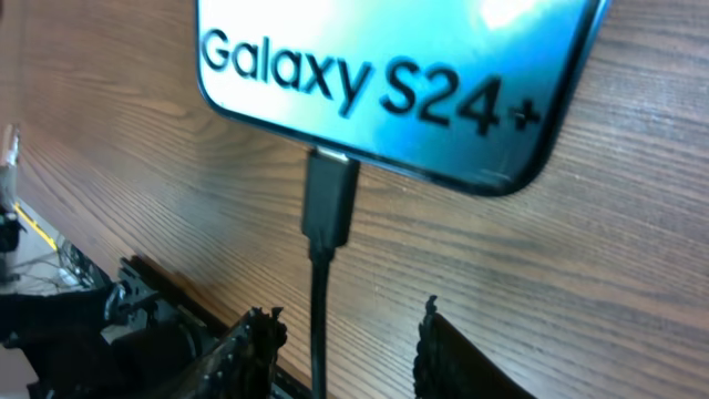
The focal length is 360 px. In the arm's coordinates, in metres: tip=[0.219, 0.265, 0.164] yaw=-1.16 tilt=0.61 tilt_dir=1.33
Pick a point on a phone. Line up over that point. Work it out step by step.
Phone: at (481, 68)
Spot straight below the gripper: (476, 232)
Offset right in the image ≈ 0.035 m
Offset up in the image ≈ 0.058 m
Image right, in the arm's axes = (cos(yaw), sin(yaw)) = (cos(-1.16), sin(-1.16)) = (0.399, -0.917)
Image up, in the arm's axes = (-sin(yaw), cos(yaw)) = (0.917, 0.399)
Move = offset right × image right + offset up × image up = 0.035 × (0.399, -0.917) + 0.058 × (0.917, 0.399) = (0.067, -0.009) m
New position = tip + move = (0.219, 0.265) + (0.067, -0.009) = (0.286, 0.256) m
Distance to move = √(0.067² + (-0.009)²) = 0.068 m
Lined up before the move (within 0.02 m)? 0.068 ≥ 0.02, so no
